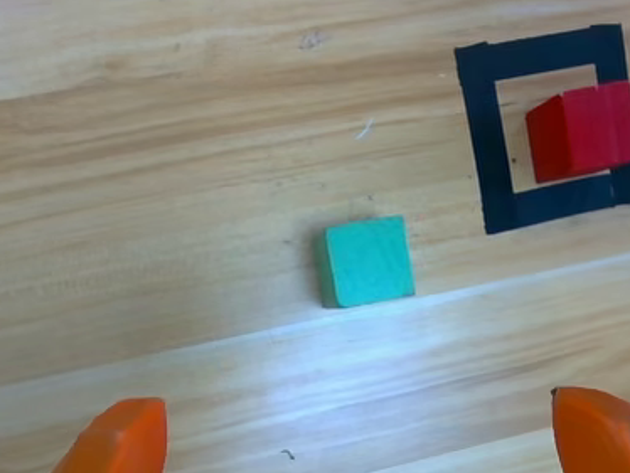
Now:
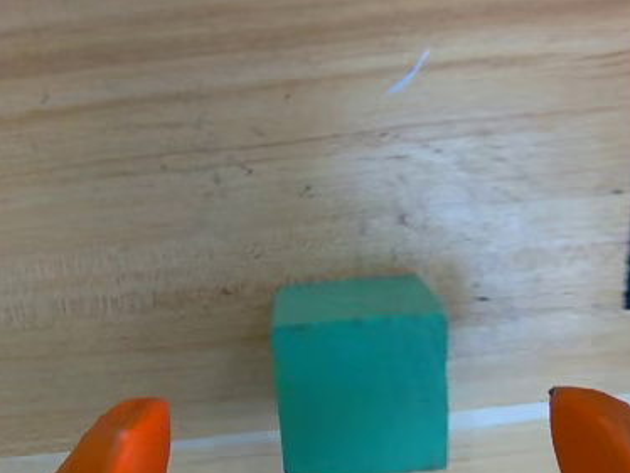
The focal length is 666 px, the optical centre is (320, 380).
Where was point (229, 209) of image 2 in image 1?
[285, 199]
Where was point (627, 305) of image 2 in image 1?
[487, 232]
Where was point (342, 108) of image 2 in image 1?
[335, 147]
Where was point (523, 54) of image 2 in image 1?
[414, 118]
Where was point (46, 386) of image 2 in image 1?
[190, 304]
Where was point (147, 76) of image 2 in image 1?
[243, 138]
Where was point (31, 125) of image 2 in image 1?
[186, 164]
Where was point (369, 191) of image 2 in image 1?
[352, 185]
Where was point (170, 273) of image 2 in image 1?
[257, 234]
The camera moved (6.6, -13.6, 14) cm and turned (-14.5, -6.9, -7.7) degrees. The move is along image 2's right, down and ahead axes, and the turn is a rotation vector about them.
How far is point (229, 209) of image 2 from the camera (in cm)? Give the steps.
Same point in image 1: (285, 199)
Lens distortion: small
Without the rotation = (285, 199) rotated by (14.5, 6.9, 7.7) degrees = (406, 2)
Disparity in y = 2 - 209 = -207 px
Pixels from centre = 2 - 380 = -378 px
Depth = (focal length * move down - pixels from centre * move ahead) / disparity = (666 * (-13.6) - (-378) * 14) / (-207) = (-9057.6 - (-5292)) / (-207) = -3765.6 / (-207) = 18.2 cm
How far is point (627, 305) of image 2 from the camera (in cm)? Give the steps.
Same point in image 1: (487, 232)
Lens distortion: small
Without the rotation = (487, 232) rotated by (14.5, 6.9, 7.7) degrees = (629, 64)
Disparity in y = 64 - 305 = -241 px
Pixels from centre = 64 - 380 = -316 px
Depth = (focal length * move down - pixels from centre * move ahead) / disparity = (666 * (-13.6) - (-316) * 14) / (-241) = (-9057.6 - (-4424)) / (-241) = -4633.6 / (-241) = 19.2 cm
